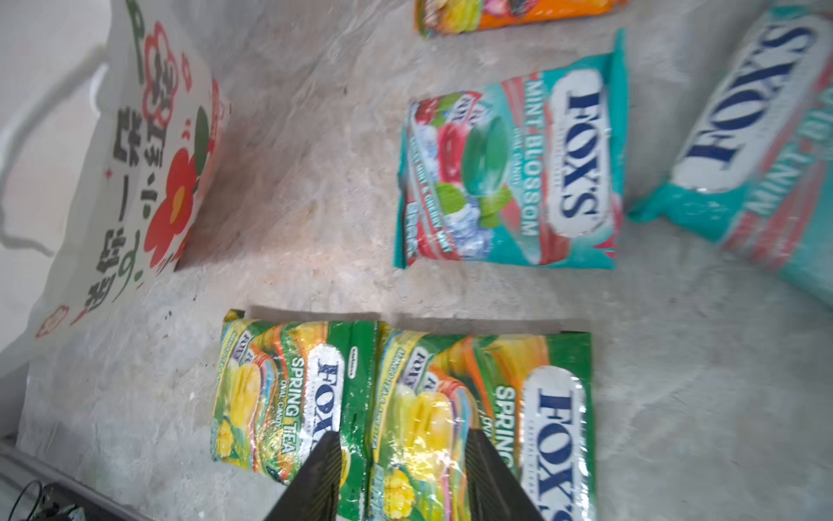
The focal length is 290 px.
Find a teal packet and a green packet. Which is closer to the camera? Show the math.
Teal packet: at (513, 156), depth ≈ 18.9 cm
Green packet: at (296, 373), depth ≈ 24.9 cm
Depths: 18.9 < 24.9
Closer to the camera: teal packet
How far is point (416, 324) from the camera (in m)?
0.235
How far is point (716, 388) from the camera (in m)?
0.162
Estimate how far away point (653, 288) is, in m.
0.179
